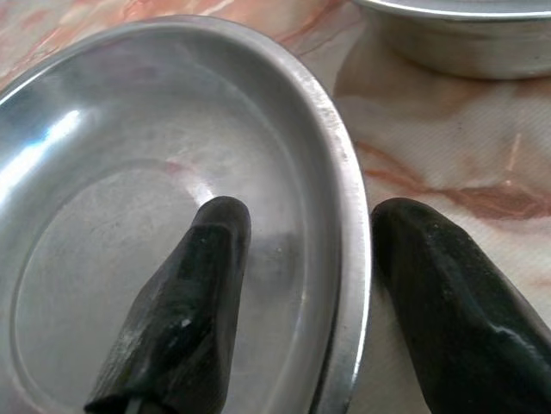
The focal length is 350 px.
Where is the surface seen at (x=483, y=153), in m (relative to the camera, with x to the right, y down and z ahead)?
(0.063, -0.015, 0.104)

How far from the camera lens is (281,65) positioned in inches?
4.03

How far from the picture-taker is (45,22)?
0.917 feet

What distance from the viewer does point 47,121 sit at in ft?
0.518

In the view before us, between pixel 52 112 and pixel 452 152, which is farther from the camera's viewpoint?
pixel 52 112

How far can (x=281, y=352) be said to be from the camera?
9.5 centimetres

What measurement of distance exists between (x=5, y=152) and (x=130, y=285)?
92mm

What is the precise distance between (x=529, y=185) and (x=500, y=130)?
0.020 metres

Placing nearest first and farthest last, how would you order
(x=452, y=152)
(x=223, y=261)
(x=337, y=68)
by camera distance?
(x=223, y=261) < (x=452, y=152) < (x=337, y=68)

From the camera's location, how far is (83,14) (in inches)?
10.26

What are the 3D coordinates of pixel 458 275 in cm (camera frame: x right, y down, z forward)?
(3.3, 1.3, 6.2)

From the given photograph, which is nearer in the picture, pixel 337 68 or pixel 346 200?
pixel 346 200

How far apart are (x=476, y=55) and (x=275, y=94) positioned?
0.057 metres

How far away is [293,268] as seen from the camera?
10.5 centimetres

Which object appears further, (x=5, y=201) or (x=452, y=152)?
(x=5, y=201)

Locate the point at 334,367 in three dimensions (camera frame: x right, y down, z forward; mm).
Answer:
(11, 30, 62)

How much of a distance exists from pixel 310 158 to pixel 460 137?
0.163 feet

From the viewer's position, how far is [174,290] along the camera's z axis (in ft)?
0.201

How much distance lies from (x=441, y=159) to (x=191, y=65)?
0.098 metres

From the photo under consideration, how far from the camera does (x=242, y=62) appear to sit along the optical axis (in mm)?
118

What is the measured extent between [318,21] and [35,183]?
5.90 inches

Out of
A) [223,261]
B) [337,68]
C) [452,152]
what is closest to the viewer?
[223,261]

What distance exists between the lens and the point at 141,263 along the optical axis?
0.127 metres
